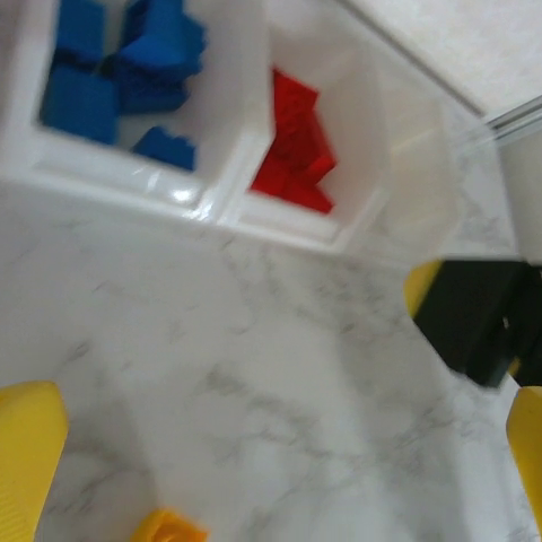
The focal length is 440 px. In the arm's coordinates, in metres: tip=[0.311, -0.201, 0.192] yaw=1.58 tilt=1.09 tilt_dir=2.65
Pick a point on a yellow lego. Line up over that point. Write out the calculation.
Yellow lego: pixel (167, 526)
Spot straight below the gripper: (47, 422)
Offset right in the picture ~ 0.061 m
Offset up in the picture ~ -0.050 m
Picture right, in the arm's axes = (cos(yaw), sin(yaw)) = (cos(1.58), sin(1.58)) = (-0.009, 1.000)
Picture up, in the arm's axes = (-sin(yaw), cos(yaw)) = (-1.000, -0.009)
Move = offset right * picture right + offset up * picture up = 0.061 * (-0.009, 1.000) + (-0.050) * (-1.000, -0.009) = (0.049, 0.061) m
Goal = tip + move = (0.311, -0.201) + (0.049, 0.061) = (0.360, -0.140) m
Length of the move = sqrt(0.049**2 + 0.061**2) = 0.078 m
Lined up before moving (within 0.02 m)? 0.078 >= 0.02, so no
